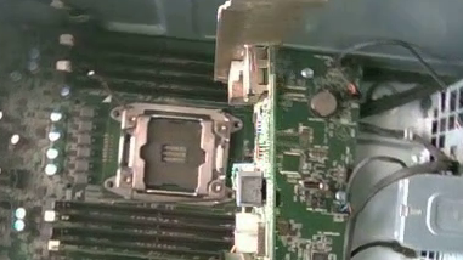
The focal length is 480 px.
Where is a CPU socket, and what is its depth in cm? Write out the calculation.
Pixel: (174, 147)
Endpoints: (119, 148), (228, 159)
Size in the image = sqrt((228 - 119)^2 + (159 - 148)^2) = 110 px
Real size ≈ 8.5 cm
Depth = focal length * real size / size in the image = 480 * 8.5 / 110 = 37.1 cm
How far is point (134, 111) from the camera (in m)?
0.37
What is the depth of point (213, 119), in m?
0.37
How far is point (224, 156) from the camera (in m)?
0.37
